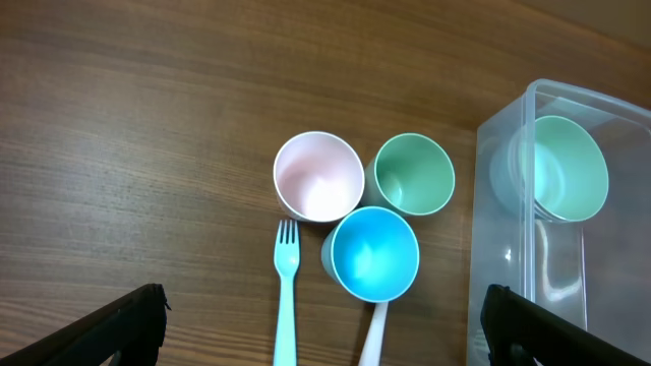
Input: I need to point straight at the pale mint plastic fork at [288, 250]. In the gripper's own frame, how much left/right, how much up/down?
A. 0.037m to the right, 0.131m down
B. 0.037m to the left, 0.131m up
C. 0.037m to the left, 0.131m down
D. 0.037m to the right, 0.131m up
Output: C.
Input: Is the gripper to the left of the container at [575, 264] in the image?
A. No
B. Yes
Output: B.
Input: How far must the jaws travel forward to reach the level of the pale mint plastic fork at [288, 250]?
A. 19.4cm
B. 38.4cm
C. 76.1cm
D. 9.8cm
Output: A.
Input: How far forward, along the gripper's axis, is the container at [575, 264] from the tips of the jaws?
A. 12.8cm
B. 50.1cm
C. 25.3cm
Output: C.
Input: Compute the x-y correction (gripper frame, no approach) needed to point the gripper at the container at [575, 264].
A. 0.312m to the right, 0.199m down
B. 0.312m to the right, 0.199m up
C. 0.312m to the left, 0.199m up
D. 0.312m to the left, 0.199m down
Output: A.
